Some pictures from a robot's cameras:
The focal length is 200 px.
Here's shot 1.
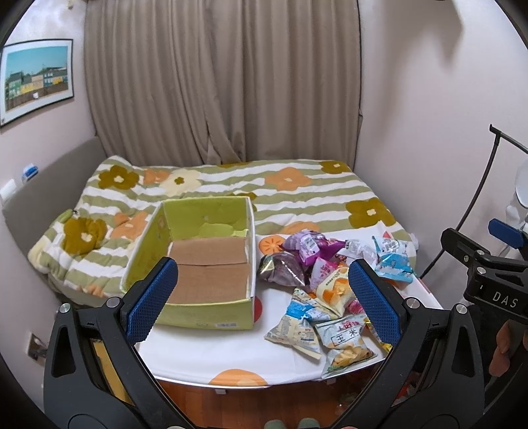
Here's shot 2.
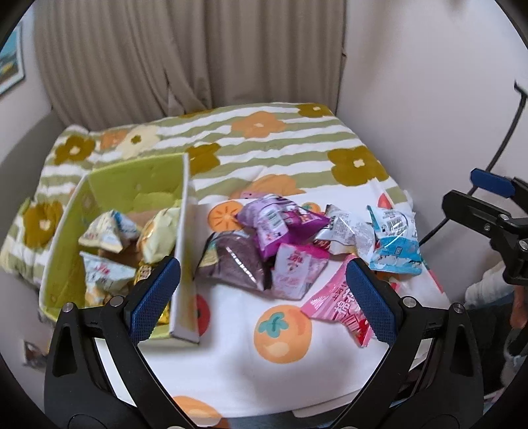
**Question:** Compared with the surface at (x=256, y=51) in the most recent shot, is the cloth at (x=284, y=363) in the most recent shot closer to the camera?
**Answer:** yes

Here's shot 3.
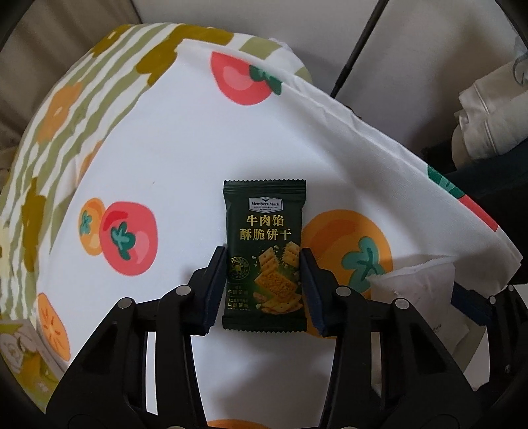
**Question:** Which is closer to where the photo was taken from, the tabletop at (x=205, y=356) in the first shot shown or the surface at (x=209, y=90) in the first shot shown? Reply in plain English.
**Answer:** That would be the tabletop at (x=205, y=356) in the first shot shown.

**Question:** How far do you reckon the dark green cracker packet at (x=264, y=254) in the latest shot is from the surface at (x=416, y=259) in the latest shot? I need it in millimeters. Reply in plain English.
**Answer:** Around 105 millimetres, point to point.

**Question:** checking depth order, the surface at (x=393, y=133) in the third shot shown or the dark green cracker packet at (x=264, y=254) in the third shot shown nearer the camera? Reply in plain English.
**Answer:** That's the dark green cracker packet at (x=264, y=254) in the third shot shown.

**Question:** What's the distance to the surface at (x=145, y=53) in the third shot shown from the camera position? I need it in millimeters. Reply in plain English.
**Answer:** 391 millimetres or so.

